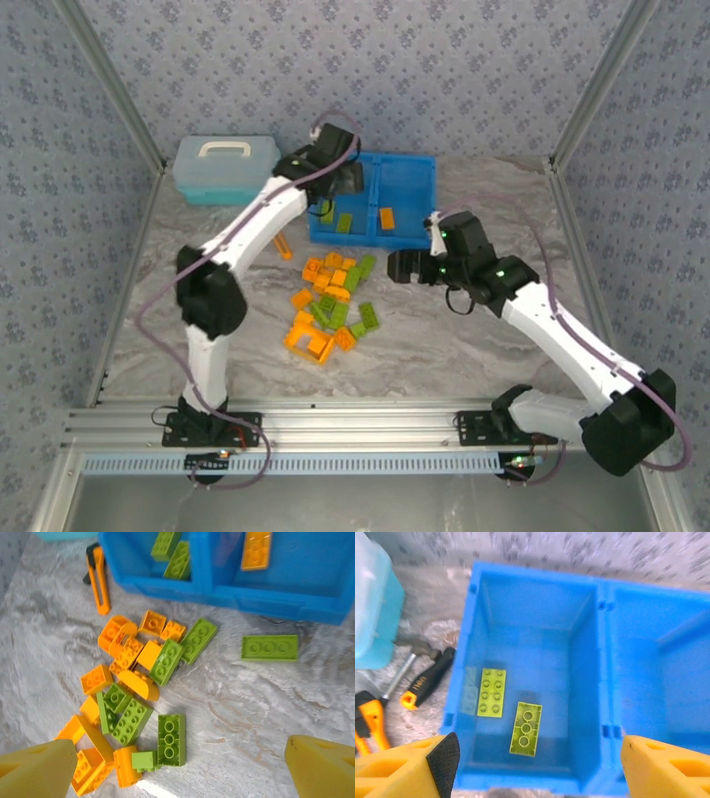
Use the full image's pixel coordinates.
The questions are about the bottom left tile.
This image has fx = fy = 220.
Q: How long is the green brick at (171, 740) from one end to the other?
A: 6.4 centimeters
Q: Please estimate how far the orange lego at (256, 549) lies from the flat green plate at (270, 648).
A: 13.6 centimeters
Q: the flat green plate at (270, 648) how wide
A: 3.2 centimeters
